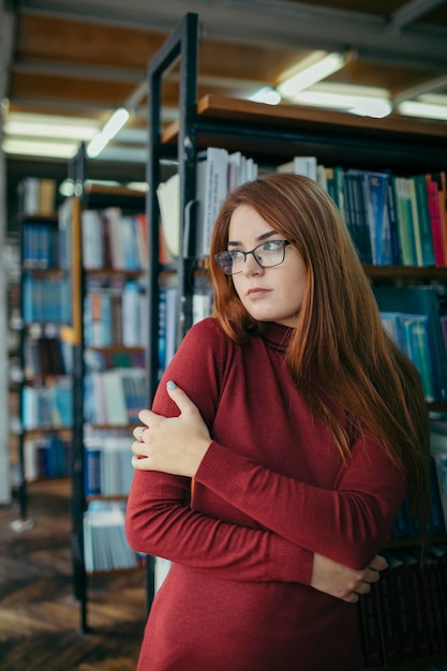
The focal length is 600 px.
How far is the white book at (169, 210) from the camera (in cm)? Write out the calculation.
Edge pixels: (175, 174), (174, 257)
True size ≈ 25.2 cm
Size in pixels = √((175 − 174)² + (257 − 174)²) = 83 px
Distance from the camera = focal length × true size ÷ size in pixels = 600 × 25.2 ÷ 83 = 182.2 cm
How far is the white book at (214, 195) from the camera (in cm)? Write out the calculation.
Edge pixels: (211, 147), (206, 256)
True size ≈ 29.2 cm
Size in pixels = √((211 − 206)² + (256 − 147)²) = 109 px
Distance from the camera = focal length × true size ÷ size in pixels = 600 × 29.2 ÷ 109 = 160.7 cm
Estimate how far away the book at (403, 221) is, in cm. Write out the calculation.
Edge pixels: (400, 177), (409, 266)
True size ≈ 27.2 cm
Size in pixels = √((409 − 400)² + (266 − 177)²) = 89 px
Distance from the camera = focal length × true size ÷ size in pixels = 600 × 27.2 ÷ 89 = 183.4 cm
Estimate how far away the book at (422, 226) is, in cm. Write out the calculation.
Edge pixels: (416, 176), (426, 266)
True size ≈ 28.0 cm
Size in pixels = √((426 − 416)² + (266 − 176)²) = 91 px
Distance from the camera = focal length × true size ÷ size in pixels = 600 × 28.0 ÷ 91 = 184.6 cm
